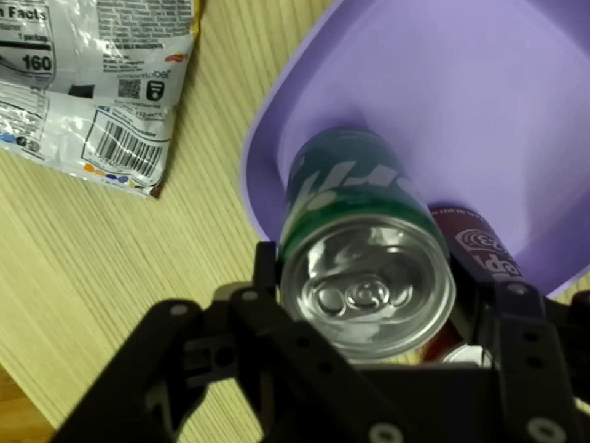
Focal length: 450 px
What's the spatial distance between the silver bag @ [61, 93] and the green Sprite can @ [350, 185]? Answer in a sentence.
The 3D distance between the silver bag @ [61, 93] and the green Sprite can @ [350, 185] comes to 14.2 cm.
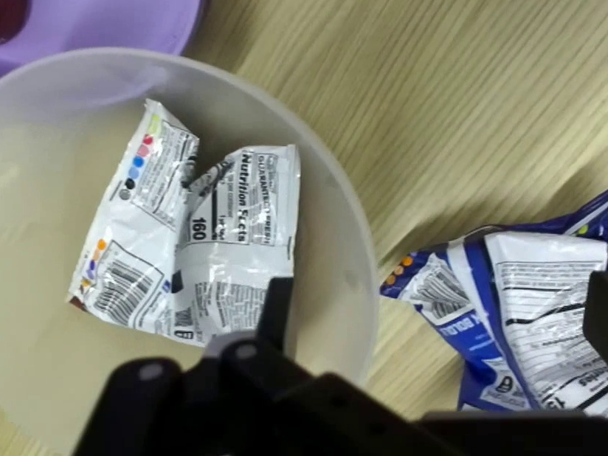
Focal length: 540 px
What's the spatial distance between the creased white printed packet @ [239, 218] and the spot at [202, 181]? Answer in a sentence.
The 3D distance between the creased white printed packet @ [239, 218] and the spot at [202, 181] comes to 2.8 cm.
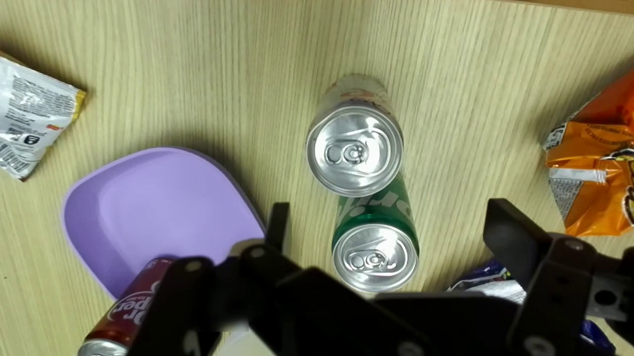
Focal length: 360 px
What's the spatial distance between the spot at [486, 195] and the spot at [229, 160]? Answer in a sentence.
The 3D distance between the spot at [486, 195] and the spot at [229, 160] comes to 23.1 cm.
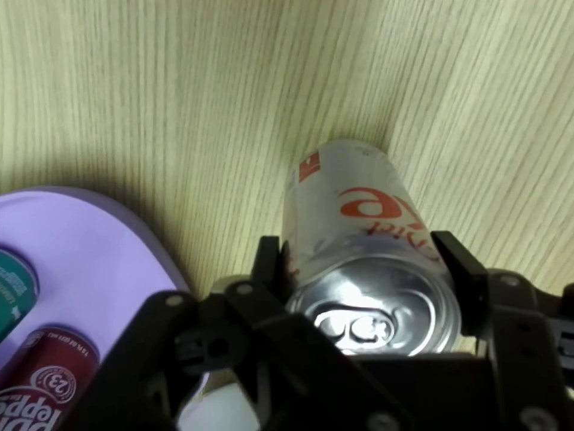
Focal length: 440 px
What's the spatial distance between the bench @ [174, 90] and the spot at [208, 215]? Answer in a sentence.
The 3D distance between the bench @ [174, 90] and the spot at [208, 215] comes to 7.7 cm.
